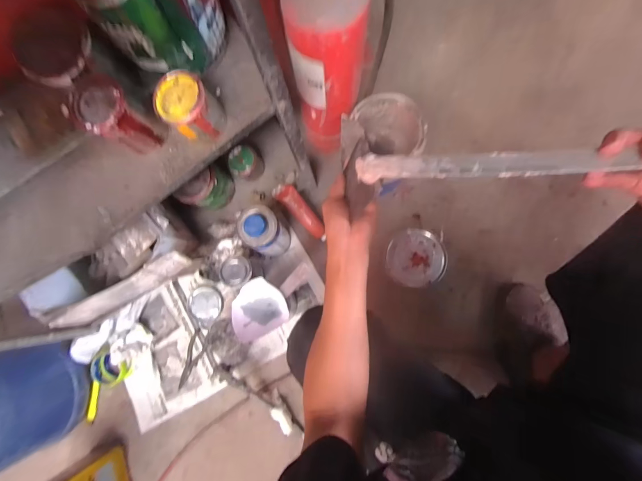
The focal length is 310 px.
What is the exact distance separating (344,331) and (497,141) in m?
0.698

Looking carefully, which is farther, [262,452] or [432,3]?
[432,3]

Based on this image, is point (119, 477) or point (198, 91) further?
point (119, 477)

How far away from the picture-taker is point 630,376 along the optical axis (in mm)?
434

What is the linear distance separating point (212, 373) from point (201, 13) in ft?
2.389

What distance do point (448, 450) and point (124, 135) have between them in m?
0.536

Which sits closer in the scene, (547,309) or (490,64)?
(547,309)

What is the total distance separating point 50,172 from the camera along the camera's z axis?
0.512 metres

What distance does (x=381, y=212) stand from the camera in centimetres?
83.1

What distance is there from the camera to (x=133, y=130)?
1.447 ft

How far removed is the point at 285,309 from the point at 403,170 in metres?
0.387

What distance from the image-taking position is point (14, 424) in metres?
0.611

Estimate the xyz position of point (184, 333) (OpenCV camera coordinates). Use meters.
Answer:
(-0.343, 0.235, 0.786)

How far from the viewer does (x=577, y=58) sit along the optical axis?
794 mm

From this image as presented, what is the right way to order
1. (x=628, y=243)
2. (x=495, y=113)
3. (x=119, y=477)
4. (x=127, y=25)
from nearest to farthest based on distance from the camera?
1. (x=127, y=25)
2. (x=628, y=243)
3. (x=119, y=477)
4. (x=495, y=113)

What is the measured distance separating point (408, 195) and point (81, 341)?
0.889 meters

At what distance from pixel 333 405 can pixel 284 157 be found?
606 mm

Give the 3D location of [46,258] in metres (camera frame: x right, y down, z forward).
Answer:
(-0.436, 0.029, 0.496)

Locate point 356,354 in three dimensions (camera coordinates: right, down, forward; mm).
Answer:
(50, 162, 445)

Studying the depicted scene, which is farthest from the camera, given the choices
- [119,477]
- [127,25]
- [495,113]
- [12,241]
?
[495,113]

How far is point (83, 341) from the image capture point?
2.483 feet

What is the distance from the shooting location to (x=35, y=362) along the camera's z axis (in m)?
0.684

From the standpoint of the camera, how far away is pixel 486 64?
0.840 metres
